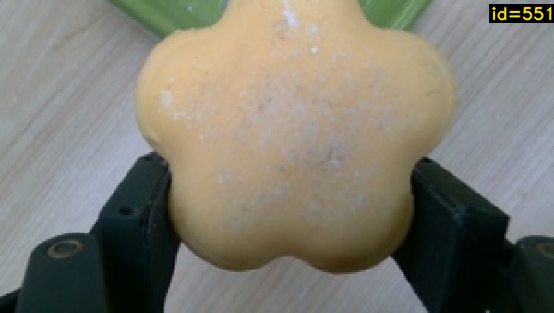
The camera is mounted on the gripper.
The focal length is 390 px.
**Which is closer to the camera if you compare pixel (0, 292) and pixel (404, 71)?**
Pixel (404, 71) is nearer the lens.

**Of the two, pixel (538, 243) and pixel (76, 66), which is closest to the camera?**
pixel (538, 243)

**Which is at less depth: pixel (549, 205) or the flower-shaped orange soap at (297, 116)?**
The flower-shaped orange soap at (297, 116) is closer.

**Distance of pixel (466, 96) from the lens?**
It's 18.4 cm away.

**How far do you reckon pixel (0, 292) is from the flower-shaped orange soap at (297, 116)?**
I'd say 19.9 cm.

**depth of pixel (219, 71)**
Around 7.7 cm.

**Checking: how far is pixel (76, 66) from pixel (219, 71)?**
Somewhere around 13.9 cm.

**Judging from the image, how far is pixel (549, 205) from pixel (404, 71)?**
Around 15.0 cm, point to point.

